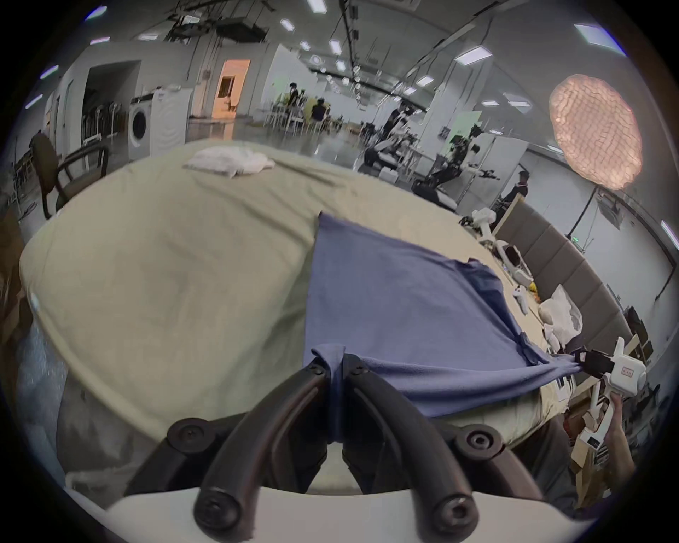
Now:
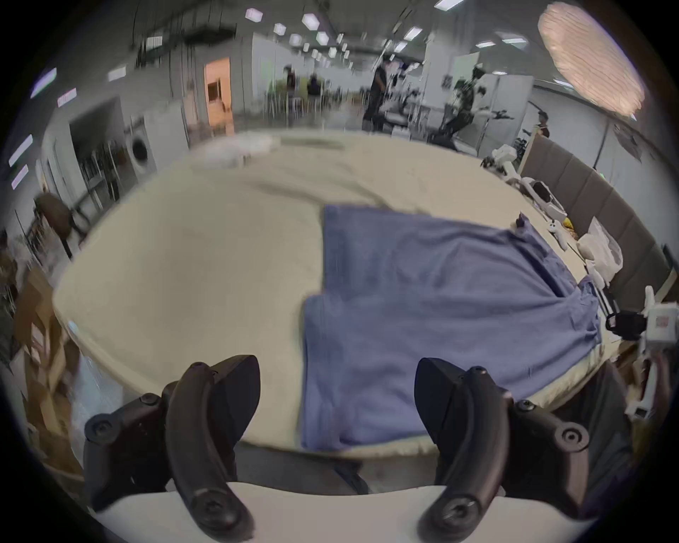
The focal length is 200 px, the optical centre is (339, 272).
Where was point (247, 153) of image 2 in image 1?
[240, 168]
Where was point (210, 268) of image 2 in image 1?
[180, 287]
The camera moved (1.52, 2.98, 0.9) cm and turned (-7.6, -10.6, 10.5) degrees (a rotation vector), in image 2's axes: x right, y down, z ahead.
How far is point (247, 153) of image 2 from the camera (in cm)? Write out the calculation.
Match in image 1: (240, 168)
Lens distortion: too large to triangulate
Depth ~ 50.7 cm
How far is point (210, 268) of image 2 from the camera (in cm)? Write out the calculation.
Match in image 1: (180, 287)
Lens distortion: too large to triangulate
Depth ~ 24.4 cm
